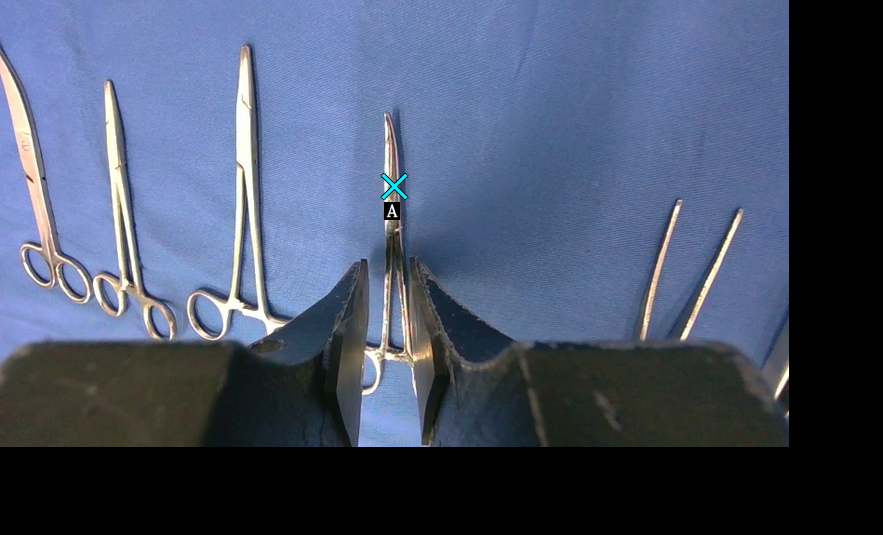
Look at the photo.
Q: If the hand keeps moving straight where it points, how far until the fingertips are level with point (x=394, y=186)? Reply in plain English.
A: About 1.8 centimeters, forward only.
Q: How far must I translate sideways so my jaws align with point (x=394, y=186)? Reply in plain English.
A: Estimate: 0.2 centimeters right.
